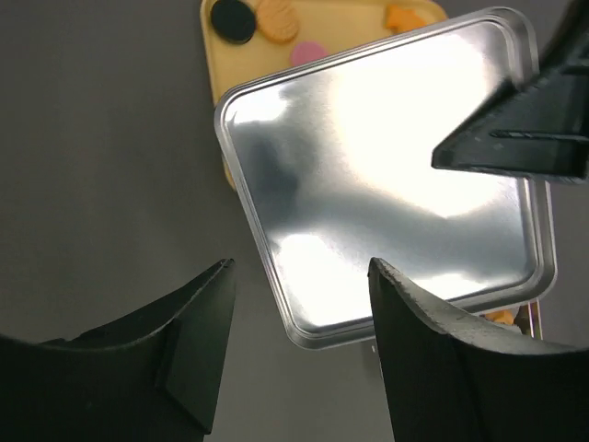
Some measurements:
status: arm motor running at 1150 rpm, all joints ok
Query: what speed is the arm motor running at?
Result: the arm motor is running at 1150 rpm.
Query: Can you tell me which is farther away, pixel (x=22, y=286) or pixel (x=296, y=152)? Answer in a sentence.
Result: Between pixel (x=22, y=286) and pixel (x=296, y=152), the object deeper in the scene is pixel (x=22, y=286).
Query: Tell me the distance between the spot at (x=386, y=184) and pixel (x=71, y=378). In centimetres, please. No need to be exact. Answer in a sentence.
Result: The vector from the spot at (x=386, y=184) to pixel (x=71, y=378) has a length of 21 cm.
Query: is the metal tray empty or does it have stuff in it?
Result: the metal tray is empty.
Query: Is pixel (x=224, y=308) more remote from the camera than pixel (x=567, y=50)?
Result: No.
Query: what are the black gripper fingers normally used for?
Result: they're used for grabbing and holding things.
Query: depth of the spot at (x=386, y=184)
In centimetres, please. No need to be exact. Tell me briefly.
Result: The scene depth at the spot at (x=386, y=184) is 23 cm.
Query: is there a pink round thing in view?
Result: yes, there's a pink round piece near the top.
